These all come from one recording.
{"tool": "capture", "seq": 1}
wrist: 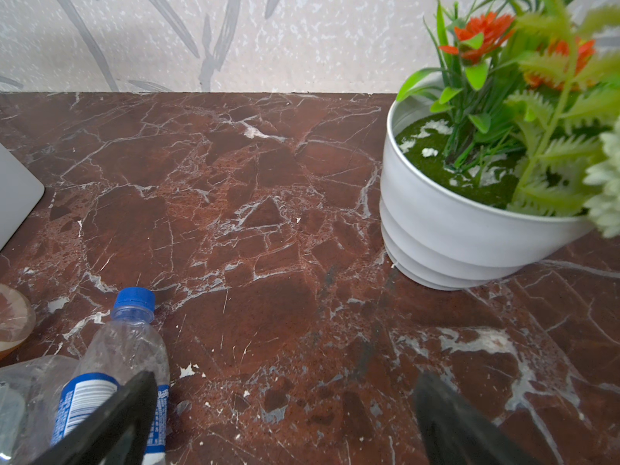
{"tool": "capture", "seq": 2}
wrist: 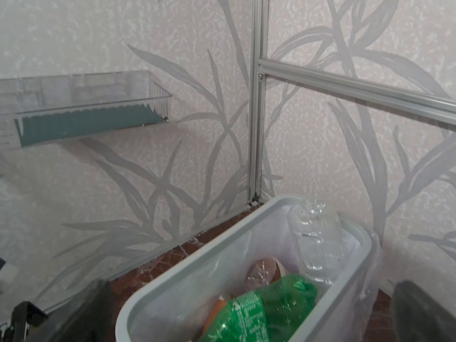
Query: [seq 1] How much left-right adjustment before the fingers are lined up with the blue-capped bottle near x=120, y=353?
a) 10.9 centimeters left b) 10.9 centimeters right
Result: a
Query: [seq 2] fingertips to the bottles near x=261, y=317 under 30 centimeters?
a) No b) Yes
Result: b
